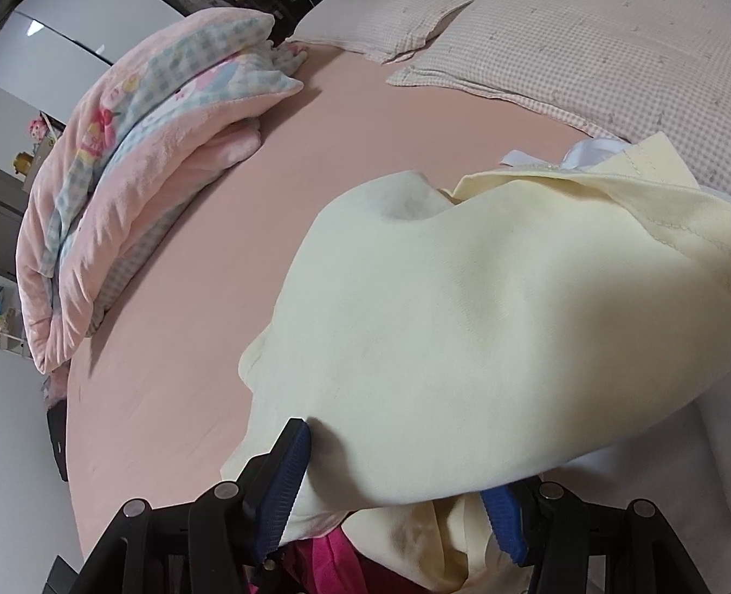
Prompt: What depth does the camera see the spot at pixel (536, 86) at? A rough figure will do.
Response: 0.21 meters

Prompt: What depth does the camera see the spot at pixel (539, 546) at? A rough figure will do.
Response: 0.05 meters

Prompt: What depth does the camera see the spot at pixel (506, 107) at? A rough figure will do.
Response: 0.24 meters

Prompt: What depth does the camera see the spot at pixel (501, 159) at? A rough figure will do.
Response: 0.22 meters

